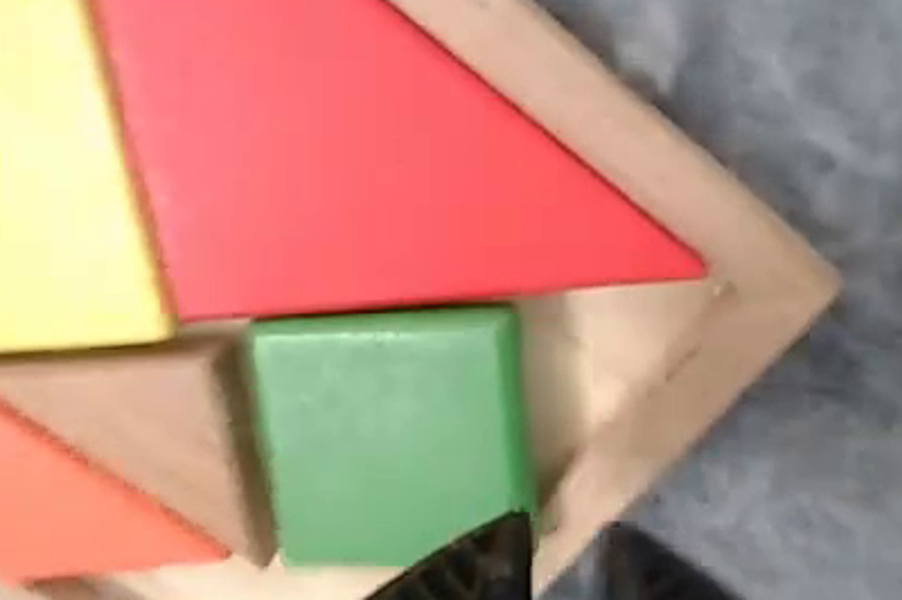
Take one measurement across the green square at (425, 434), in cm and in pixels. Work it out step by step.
Real size ≈ 3.8 cm
Edges: (260, 450), (527, 425)
Apparent size = √((527 - 260)² + (450 - 425)²) = 268 px
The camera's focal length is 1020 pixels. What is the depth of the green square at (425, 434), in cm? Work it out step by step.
Distance from the camera = focal length × real size / apparent size = 1020 × 3.8 / 268 = 14.5 cm
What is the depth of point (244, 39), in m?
0.123
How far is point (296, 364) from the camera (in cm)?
13.8
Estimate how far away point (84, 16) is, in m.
0.121
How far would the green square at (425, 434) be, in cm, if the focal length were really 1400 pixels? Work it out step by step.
Distance from the camera = focal length × real size / apparent size = 1400 × 3.8 / 268 = 19.9 cm
